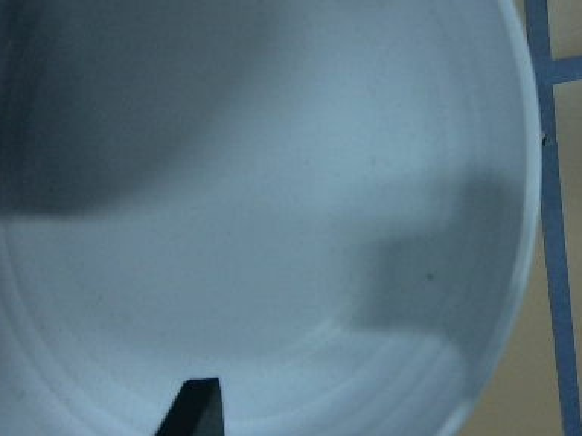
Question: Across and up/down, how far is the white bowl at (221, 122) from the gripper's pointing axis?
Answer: Shift 0.061 meters to the left and 0.055 meters up.

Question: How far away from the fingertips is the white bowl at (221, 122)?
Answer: Estimated at 0.103 meters.

